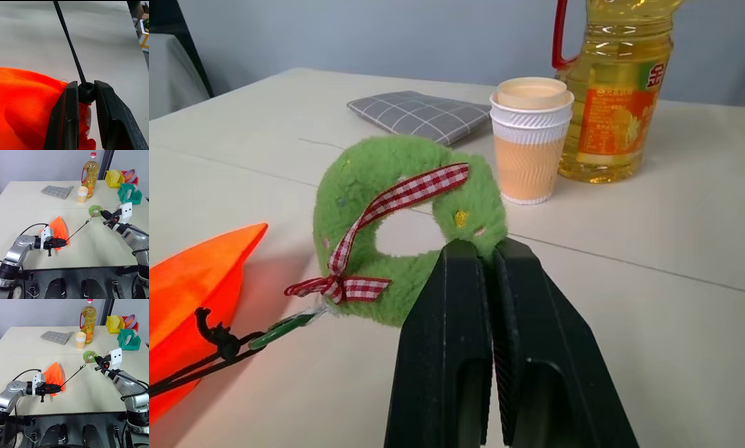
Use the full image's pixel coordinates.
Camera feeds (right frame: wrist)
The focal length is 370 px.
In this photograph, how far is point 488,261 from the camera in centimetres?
9.2

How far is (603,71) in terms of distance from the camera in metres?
0.324

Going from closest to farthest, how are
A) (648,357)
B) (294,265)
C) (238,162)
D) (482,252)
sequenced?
(482,252)
(648,357)
(294,265)
(238,162)

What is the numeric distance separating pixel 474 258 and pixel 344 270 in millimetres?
45

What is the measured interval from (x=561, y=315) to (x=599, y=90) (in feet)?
1.045

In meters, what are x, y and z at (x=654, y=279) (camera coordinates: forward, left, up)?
(0.260, -0.151, -0.040)

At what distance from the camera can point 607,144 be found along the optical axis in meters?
0.348

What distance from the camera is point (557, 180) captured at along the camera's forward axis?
36.9 centimetres

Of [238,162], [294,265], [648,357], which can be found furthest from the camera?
[238,162]

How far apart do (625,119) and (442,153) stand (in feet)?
0.956

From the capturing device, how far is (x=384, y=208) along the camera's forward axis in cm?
10.8

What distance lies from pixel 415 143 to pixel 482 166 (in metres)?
0.023

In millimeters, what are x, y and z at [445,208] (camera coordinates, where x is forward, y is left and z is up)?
(101, -1, 4)

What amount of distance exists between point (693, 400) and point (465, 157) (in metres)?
0.191

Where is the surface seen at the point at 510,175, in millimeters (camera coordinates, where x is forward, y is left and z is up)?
(348, -65, 46)

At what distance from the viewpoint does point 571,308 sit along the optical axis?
0.223 feet

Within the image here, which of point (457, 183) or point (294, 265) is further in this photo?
point (294, 265)

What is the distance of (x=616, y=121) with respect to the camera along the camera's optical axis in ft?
1.101

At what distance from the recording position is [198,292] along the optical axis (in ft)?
0.794

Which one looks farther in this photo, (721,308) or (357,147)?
(721,308)

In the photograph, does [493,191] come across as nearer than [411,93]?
Yes

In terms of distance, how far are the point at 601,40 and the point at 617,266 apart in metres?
0.195

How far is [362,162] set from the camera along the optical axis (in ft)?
0.357
